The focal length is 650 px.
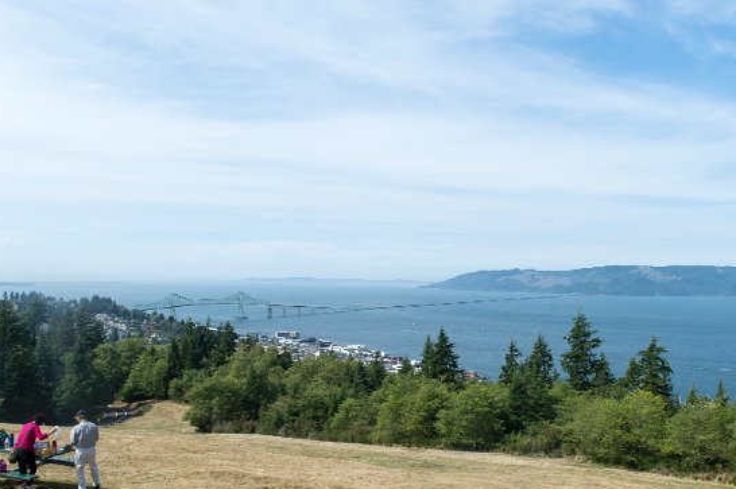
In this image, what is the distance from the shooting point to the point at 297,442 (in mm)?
29027

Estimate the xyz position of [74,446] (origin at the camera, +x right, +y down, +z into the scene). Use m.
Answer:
(-6.34, 4.39, 13.69)

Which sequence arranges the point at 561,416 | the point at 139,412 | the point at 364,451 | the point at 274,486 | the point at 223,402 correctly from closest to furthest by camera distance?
the point at 274,486 → the point at 364,451 → the point at 561,416 → the point at 223,402 → the point at 139,412

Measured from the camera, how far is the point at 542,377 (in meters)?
74.9

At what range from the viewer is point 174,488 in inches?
579

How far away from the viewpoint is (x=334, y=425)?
178ft

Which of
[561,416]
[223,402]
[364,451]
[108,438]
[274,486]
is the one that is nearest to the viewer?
[274,486]

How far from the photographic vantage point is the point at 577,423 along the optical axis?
36.8 metres

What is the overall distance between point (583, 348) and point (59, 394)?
2345 inches

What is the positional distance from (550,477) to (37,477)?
16.9 meters

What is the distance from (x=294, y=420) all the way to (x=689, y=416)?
35854 millimetres

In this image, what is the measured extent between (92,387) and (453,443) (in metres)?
49.4

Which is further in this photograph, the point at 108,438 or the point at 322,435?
the point at 322,435

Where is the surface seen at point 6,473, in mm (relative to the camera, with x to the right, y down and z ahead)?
(-7780, 4941, 13547)

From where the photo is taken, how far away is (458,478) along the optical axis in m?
21.1

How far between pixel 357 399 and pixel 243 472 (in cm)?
4228

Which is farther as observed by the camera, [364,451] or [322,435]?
[322,435]

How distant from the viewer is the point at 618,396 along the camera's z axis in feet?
204

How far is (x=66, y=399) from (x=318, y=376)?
27660 mm

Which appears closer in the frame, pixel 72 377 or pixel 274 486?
pixel 274 486

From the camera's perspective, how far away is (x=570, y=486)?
20672 millimetres

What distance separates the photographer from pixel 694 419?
3206 cm

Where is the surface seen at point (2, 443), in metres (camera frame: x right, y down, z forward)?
(-8.94, 4.89, 15.43)
